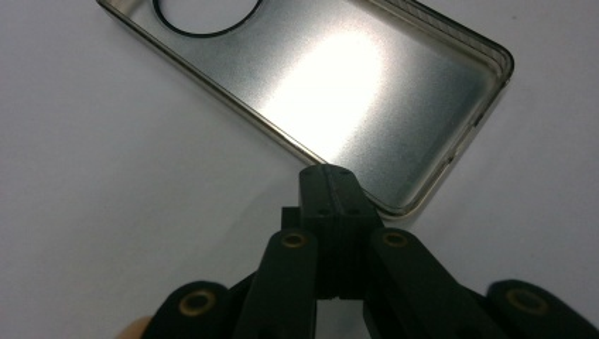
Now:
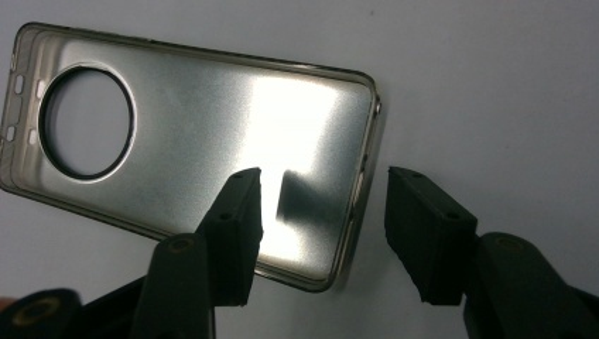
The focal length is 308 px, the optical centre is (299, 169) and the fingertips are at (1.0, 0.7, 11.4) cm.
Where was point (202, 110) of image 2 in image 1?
[329, 23]
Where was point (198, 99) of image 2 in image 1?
[329, 13]
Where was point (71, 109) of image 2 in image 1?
out of view
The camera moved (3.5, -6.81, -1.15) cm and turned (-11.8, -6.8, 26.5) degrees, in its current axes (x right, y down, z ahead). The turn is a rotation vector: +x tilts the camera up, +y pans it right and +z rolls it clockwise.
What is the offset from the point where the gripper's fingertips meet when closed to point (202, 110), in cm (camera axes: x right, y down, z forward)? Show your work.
Same point in image 1: (329, 23)
Lens distortion: small
Without the rotation = (329, 23) rotated by (11.8, 6.8, -26.5) degrees = (277, -70)
Disparity in y = -70 - 110 = -180 px
Pixels from centre = -70 - 169 = -239 px
Depth = (focal length · move down - pixels from centre · move ahead) / disparity = (308 · (-6.81) - (-239) · (-1.15)) / (-180) = (-2097.48 - 274.85) / (-180) = -2372.33 / (-180) = 13.2 cm
Right of the camera = (x - centre x) · depth / focal length = (202 - 299) · 13.2 / 308 = -4.2 cm
Down from the camera = (y - centre y) · depth / focal length = (110 - 169) · 13.2 / 308 = -2.5 cm
Offset = (right, down, depth) - fingertips = (-4.2, -2.5, 13.2) - (1.0, 0.7, 11.4) = (-5.2, -3.2, 1.8) cm
Between the fingers? no
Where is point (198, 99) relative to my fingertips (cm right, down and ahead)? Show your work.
Same point in image 1: (329, 13)
Lens distortion: small
Without the rotation = (329, 13) rotated by (11.8, 6.8, -26.5) degrees = (272, -82)
Disparity in y = -82 - 99 = -181 px
Pixels from centre = -82 - 169 = -251 px
Depth = (focal length · move down - pixels from centre · move ahead) / disparity = (308 · (-6.81) - (-251) · (-1.15)) / (-181) = (-2097.48 - 288.65) / (-181) = -2386.13 / (-181) = 13.2 cm
Right of the camera = (x - centre x) · depth / focal length = (198 - 299) · 13.2 / 308 = -4.3 cm
Down from the camera = (y - centre y) · depth / focal length = (99 - 169) · 13.2 / 308 = -3.0 cm
Offset = (right, down, depth) - fingertips = (-4.3, -3.0, 13.2) - (1.0, 0.7, 11.4) = (-5.3, -3.7, 1.8) cm
Between the fingers? no
